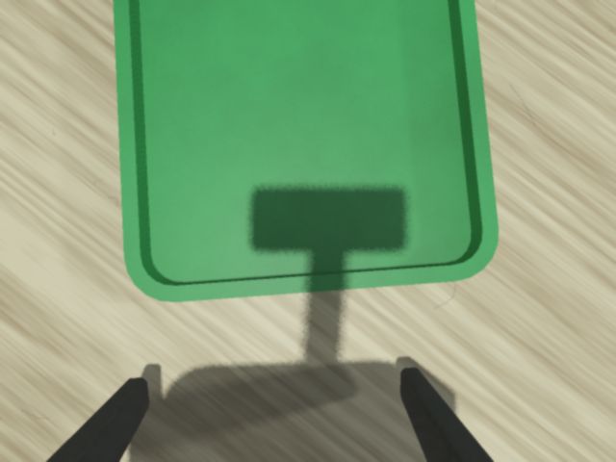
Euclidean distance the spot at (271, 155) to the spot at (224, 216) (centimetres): 3
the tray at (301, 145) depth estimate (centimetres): 16
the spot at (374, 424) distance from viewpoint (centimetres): 16
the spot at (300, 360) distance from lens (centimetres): 16
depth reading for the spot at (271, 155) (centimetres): 16
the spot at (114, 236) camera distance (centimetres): 16
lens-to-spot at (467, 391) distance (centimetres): 16
